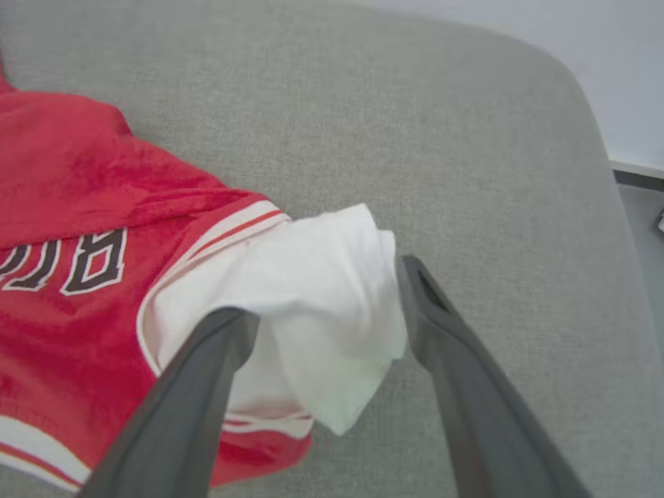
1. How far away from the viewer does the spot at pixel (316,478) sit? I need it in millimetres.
~155 mm
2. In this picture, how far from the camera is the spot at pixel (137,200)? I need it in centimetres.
~17.4 cm
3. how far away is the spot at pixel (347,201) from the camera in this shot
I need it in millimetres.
~203 mm
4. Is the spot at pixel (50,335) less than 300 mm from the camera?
yes
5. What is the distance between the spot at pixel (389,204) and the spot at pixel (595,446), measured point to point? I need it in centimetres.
~17.1 cm
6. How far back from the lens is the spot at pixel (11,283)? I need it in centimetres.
~15.0 cm
